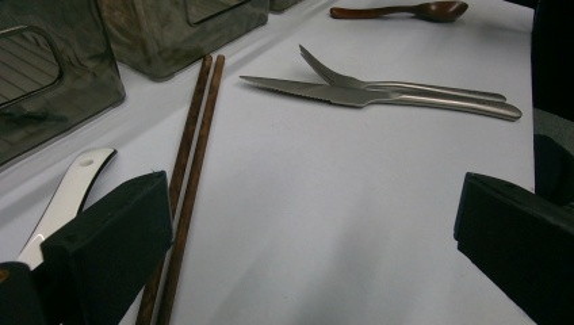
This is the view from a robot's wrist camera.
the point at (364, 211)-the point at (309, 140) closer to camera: The point at (364, 211)
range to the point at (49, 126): 16.5 cm
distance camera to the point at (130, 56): 21.4 cm
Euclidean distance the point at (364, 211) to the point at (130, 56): 19.7 cm
